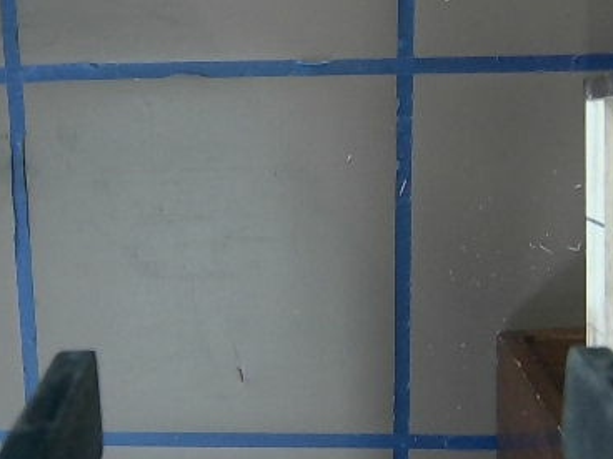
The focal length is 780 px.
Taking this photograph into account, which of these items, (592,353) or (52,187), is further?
(52,187)

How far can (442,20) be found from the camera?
17.88 inches

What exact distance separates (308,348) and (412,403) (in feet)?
0.24

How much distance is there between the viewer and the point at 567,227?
1.571 feet

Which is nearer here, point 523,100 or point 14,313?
point 523,100

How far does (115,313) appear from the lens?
49.6cm

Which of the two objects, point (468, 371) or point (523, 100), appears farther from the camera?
point (468, 371)

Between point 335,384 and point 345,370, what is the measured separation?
1.2 cm

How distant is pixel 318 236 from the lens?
1.584ft

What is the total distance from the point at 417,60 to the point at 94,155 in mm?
205

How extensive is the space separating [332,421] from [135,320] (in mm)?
141

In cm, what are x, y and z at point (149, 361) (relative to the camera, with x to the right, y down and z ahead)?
(-10.1, 8.4, 50.2)

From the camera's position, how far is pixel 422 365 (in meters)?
0.50

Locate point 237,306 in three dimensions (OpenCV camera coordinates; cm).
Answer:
(-4.4, 4.8, 49.3)

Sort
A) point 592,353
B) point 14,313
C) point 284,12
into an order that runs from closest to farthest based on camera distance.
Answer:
1. point 592,353
2. point 284,12
3. point 14,313

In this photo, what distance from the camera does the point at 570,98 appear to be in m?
0.46

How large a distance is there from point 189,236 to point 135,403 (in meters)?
0.12

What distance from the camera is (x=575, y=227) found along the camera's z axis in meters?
0.48

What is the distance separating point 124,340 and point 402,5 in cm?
27.0

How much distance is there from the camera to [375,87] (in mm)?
463

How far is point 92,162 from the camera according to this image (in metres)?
0.47

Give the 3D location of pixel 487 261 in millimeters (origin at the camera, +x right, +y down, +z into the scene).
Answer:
(110, 19, 484)

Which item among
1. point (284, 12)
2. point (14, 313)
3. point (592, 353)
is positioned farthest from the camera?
point (14, 313)
